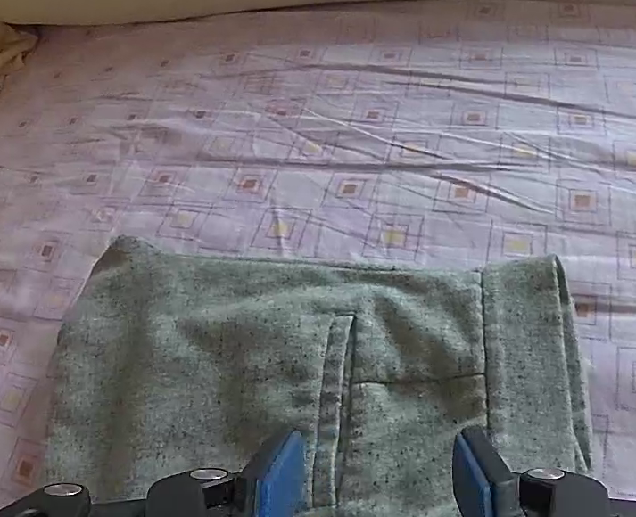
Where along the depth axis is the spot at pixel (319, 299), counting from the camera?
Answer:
14.0in.
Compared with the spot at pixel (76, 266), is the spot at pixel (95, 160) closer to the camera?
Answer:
Nope.
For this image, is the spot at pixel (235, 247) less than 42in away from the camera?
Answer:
Yep.
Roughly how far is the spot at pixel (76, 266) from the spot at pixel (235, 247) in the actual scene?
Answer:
5.2in.
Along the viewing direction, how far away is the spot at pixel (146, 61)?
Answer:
26.1in.
